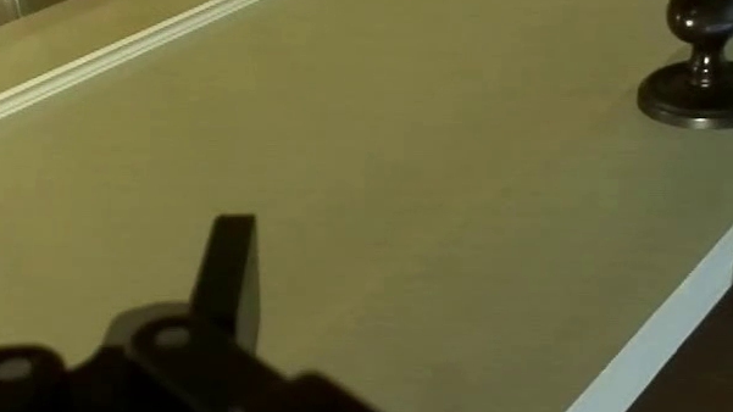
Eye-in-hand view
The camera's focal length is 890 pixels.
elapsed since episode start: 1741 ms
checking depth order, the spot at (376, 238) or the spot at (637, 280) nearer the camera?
Should be the spot at (637, 280).
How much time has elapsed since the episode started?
1741 ms
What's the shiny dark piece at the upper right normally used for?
It's a knob, normally gripped to pull a door or drawer open or push it shut.
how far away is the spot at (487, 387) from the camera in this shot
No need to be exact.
0.32 meters.
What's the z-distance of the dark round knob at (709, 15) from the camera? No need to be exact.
The dark round knob at (709, 15) sits about 0.45 meters away.
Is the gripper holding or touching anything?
It doesn't look like it's holding anything, and I can't see it touching anything.
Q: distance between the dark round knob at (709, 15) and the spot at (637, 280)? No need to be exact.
roughly 0.17 meters
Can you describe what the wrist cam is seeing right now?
A flat tan or beige panel fills most of the view, with pale trim at the upper left and a light edge at the lower right. A dark, shiny round knob sits at the upper right. Part of the dark gripper shows at the lower left.
